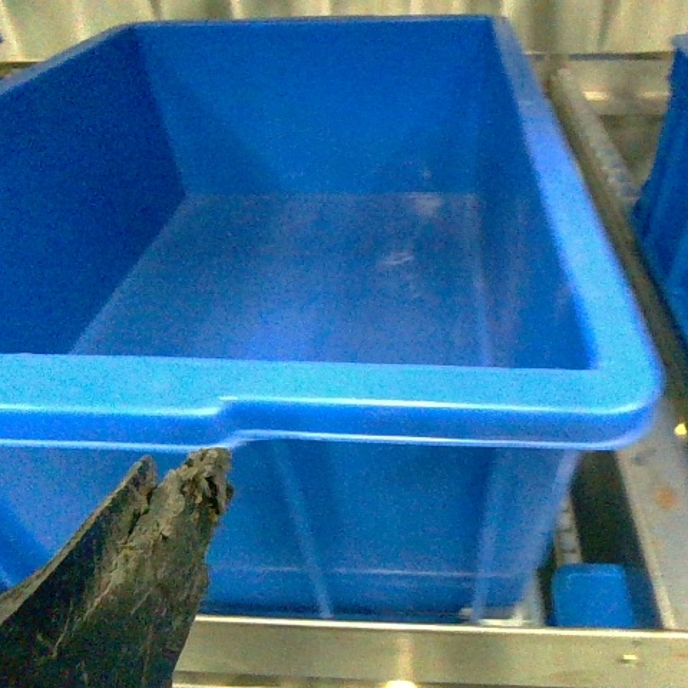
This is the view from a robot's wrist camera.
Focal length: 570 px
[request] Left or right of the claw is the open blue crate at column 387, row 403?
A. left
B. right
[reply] A
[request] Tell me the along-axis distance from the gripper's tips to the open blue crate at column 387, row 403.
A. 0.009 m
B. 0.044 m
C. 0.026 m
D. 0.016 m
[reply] B
